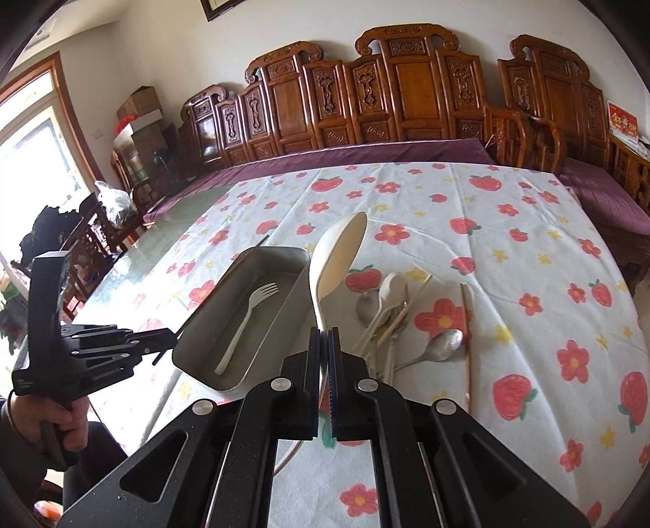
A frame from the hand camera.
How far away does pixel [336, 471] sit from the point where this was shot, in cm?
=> 17.6 cm
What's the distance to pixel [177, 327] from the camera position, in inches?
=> 14.3 in
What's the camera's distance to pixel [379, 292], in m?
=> 0.283 m
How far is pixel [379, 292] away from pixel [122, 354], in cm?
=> 27.0 cm
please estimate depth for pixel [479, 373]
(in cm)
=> 20.4 cm
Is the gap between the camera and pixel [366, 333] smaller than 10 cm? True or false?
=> false
